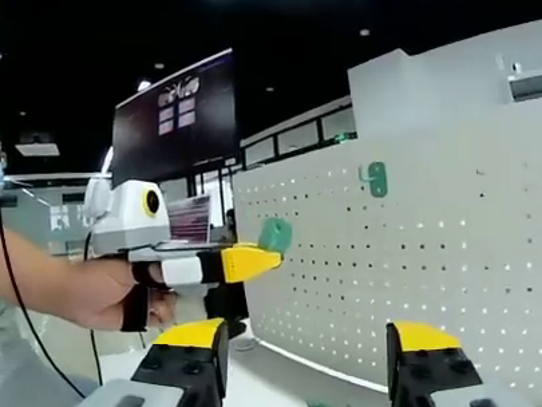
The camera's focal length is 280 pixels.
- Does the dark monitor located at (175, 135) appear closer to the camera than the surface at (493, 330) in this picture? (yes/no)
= no
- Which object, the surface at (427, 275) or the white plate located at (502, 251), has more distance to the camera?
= surface at (427, 275)
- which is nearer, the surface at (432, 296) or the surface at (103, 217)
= surface at (103, 217)
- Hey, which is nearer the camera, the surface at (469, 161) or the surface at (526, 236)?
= surface at (526, 236)
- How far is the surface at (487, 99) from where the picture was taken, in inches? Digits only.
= 75.3
